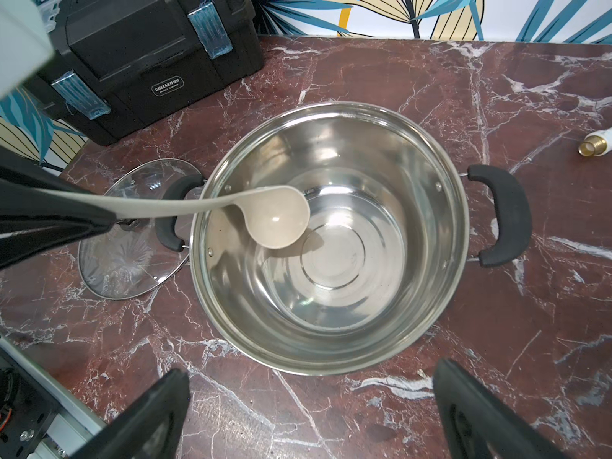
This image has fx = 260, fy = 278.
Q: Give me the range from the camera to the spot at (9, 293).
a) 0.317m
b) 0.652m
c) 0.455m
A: c
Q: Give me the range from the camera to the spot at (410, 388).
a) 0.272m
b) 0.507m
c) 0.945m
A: a
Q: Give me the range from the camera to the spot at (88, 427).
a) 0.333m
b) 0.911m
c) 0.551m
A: a
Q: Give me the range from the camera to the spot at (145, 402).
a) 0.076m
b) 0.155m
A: a
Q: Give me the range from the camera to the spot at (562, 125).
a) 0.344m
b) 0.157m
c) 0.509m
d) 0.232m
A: a
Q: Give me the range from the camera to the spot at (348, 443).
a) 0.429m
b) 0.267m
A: b
